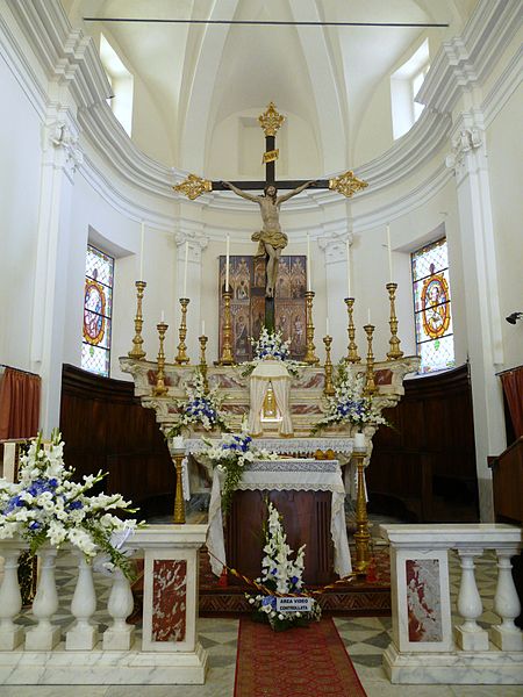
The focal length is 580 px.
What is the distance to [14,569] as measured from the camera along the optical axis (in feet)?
11.2

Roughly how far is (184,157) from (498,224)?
7.03 metres

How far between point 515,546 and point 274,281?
6581 millimetres

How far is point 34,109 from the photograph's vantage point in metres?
7.70

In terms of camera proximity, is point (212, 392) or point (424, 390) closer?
point (212, 392)

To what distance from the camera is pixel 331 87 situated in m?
12.1

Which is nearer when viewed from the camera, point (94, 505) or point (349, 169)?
point (94, 505)

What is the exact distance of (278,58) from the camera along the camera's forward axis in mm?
12445

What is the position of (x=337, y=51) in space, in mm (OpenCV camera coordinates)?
(1563, -6095, 11867)

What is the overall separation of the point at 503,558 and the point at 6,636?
298cm

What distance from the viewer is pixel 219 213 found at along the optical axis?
12.7 metres

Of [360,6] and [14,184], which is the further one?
[360,6]

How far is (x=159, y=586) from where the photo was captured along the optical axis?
3.51 meters

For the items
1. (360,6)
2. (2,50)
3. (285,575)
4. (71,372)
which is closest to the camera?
(285,575)

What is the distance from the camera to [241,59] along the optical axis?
12.4 meters

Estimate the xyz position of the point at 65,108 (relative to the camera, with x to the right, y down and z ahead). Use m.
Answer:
(-2.78, -3.41, 8.21)

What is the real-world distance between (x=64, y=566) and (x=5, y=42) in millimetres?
6034

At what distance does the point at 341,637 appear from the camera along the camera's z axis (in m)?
4.26

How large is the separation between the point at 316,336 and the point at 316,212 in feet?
9.02

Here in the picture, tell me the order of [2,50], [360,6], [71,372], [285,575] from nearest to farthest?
[285,575], [2,50], [71,372], [360,6]

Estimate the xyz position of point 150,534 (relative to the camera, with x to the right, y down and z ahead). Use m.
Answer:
(-0.67, 1.13, 3.49)

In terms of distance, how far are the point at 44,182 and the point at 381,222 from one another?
21.6 ft

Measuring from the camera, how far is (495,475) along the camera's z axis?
3959 millimetres
